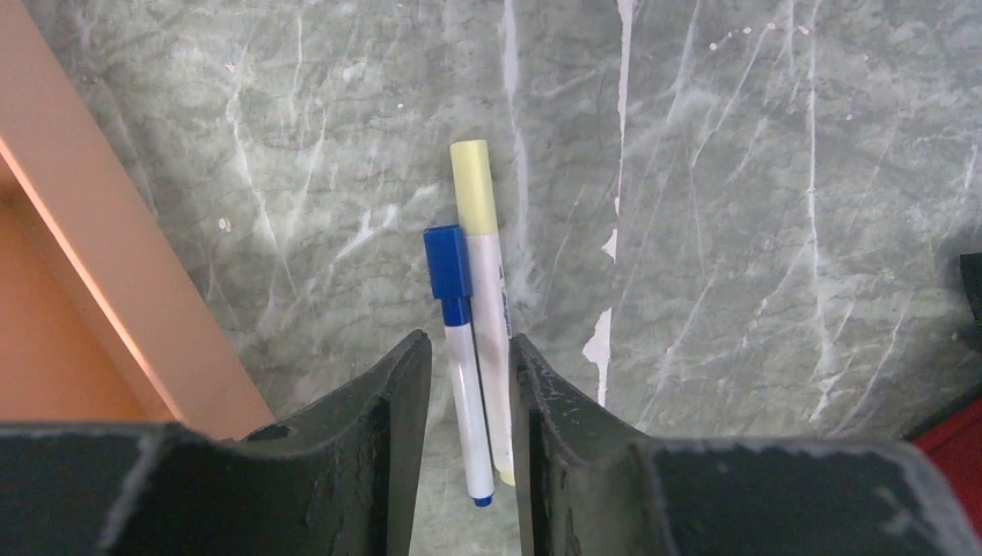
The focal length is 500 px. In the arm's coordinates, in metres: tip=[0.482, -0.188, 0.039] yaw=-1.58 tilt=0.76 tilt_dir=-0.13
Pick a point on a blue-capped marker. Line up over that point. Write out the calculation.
Blue-capped marker: at (445, 242)
Where the gripper would land: (465, 324)
Error right in the picture ≈ -0.006 m
Error up in the picture ≈ 0.028 m
Picture right, in the arm's axes = (cos(yaw), sin(yaw)) = (cos(-1.58), sin(-1.58)) = (-0.009, -1.000)
Picture up, in the arm's axes = (-sin(yaw), cos(yaw)) = (1.000, -0.009)
Move = error right * picture right + error up * picture up = -0.006 * (-0.009, -1.000) + 0.028 * (1.000, -0.009) = (0.028, 0.006) m
Target = tip + move = (0.482, -0.188) + (0.028, 0.006) = (0.510, -0.182) m
Length of the move = sqrt(0.028^2 + 0.006^2) = 0.029 m
Lined up already (within 0.02 m)? 0.029 >= 0.02, so no
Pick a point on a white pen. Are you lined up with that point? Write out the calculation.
White pen: at (468, 151)
Where the gripper would land: (465, 324)
Error right in the picture ≈ 0.001 m
Error up in the picture ≈ 0.057 m
Picture right, in the arm's axes = (cos(yaw), sin(yaw)) = (cos(-1.58), sin(-1.58)) = (-0.009, -1.000)
Picture up, in the arm's axes = (-sin(yaw), cos(yaw)) = (1.000, -0.009)
Move = error right * picture right + error up * picture up = 0.001 * (-0.009, -1.000) + 0.057 * (1.000, -0.009) = (0.057, -0.002) m
Target = tip + move = (0.482, -0.188) + (0.057, -0.002) = (0.539, -0.190) m
Length of the move = sqrt(0.057^2 + (-0.002)^2) = 0.057 m
Lined up (within 0.02 m)? 0.057 >= 0.02, so no
